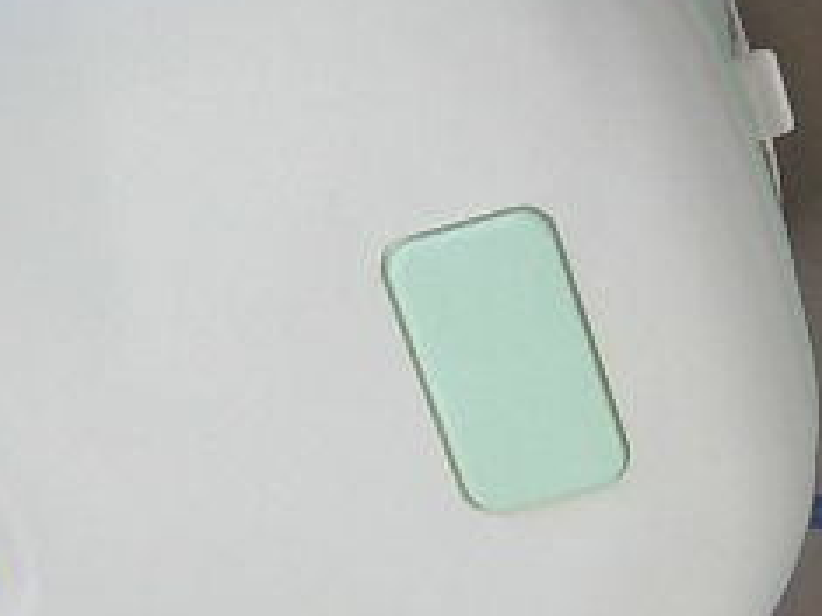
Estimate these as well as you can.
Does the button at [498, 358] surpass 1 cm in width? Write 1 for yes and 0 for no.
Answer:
1
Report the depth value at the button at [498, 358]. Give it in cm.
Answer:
23.3 cm
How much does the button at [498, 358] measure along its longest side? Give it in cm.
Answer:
4.5 cm
